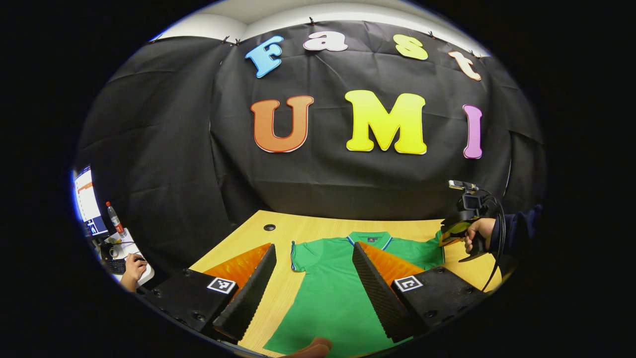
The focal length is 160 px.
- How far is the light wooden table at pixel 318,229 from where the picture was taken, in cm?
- 61.2 centimeters
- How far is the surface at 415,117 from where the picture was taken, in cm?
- 49.9 centimeters
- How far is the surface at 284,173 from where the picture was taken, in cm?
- 67.4 centimeters
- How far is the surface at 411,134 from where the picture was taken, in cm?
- 52.1 centimeters
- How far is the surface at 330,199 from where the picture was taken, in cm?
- 66.6 centimeters
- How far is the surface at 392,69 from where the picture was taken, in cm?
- 46.3 centimeters
